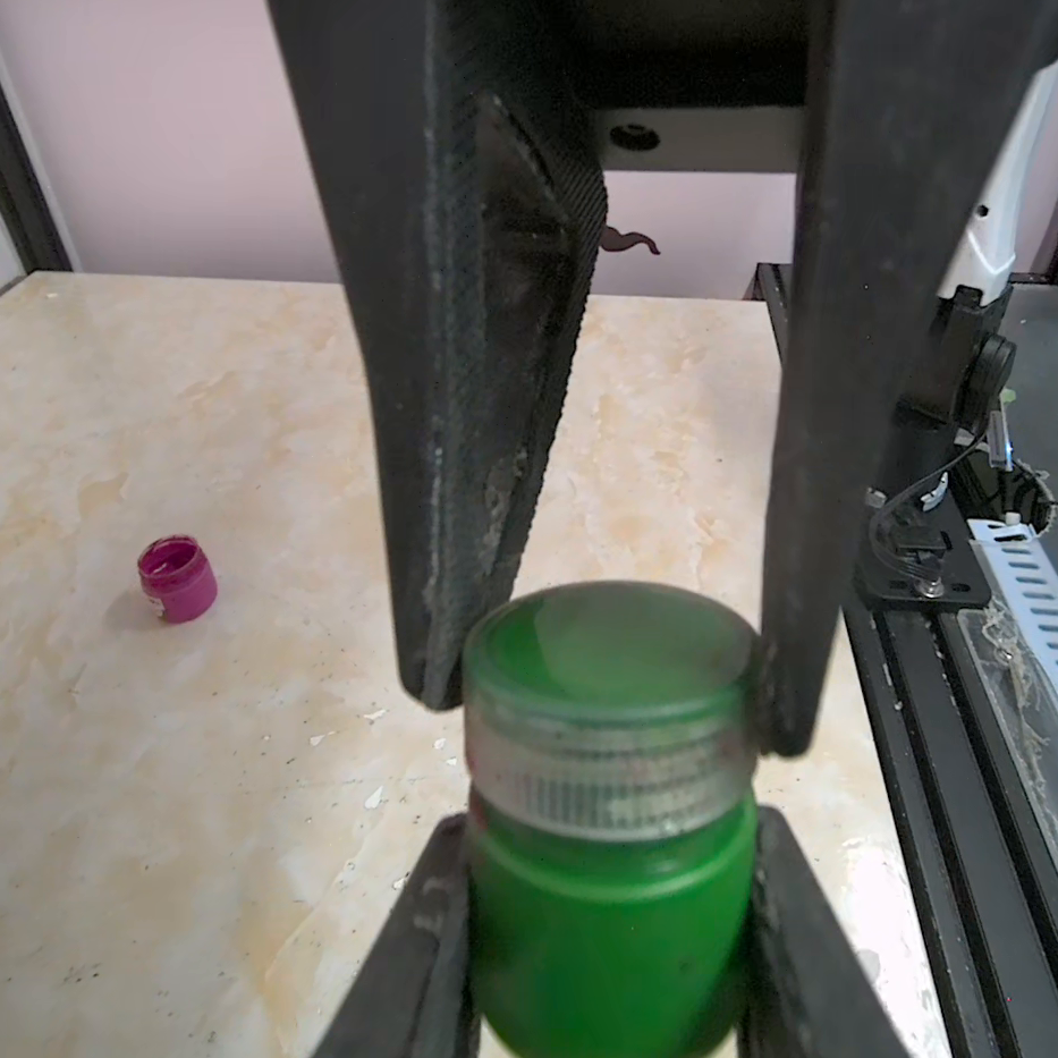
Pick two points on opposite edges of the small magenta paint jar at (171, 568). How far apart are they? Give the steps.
Real size ≈ 4.6 cm
Edges: (155, 539), (198, 616)
Size in the image = √((198 − 155)² + (616 − 539)²) = 88 px
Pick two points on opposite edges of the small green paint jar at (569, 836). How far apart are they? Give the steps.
Real size ≈ 3.0 cm
Edges: (468, 841), (757, 829)
Size in the image = √((757 − 468)² + (841 − 829)²) = 289 px
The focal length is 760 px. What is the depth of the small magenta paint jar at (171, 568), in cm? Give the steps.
Depth = focal length × real size ÷ size in the image = 760 × 4.6 ÷ 88 = 39.7 cm
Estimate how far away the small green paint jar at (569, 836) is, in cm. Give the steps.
Depth = focal length × real size ÷ size in the image = 760 × 3.0 ÷ 289 = 7.9 cm
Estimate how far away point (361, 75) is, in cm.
7.0
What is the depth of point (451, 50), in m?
0.070
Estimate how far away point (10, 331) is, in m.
0.659
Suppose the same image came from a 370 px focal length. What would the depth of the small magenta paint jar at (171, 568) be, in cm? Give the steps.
Depth = focal length × real size ÷ size in the image = 370 × 4.6 ÷ 88 = 19.3 cm
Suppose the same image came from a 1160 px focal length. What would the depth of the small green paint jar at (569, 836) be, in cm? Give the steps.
Depth = focal length × real size ÷ size in the image = 1160 × 3.0 ÷ 289 = 12.0 cm
